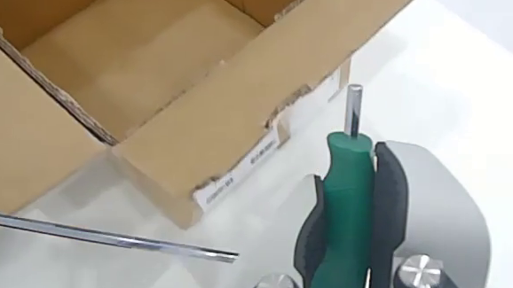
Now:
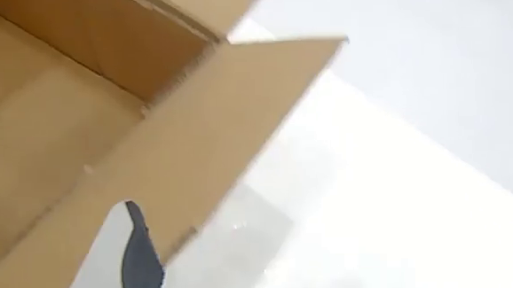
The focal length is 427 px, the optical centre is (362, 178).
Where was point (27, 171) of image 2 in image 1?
[176, 90]
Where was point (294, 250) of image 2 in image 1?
hidden
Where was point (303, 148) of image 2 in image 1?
[428, 95]
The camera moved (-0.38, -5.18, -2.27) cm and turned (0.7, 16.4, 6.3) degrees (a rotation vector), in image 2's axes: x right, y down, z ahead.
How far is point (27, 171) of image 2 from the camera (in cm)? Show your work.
In image 1: (176, 90)
Lens distortion: too large to triangulate
Depth by eye ≈ 39.2 cm
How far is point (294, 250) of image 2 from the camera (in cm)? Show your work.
In image 1: hidden, so can't triangulate
Depth by eye ≈ 43.8 cm
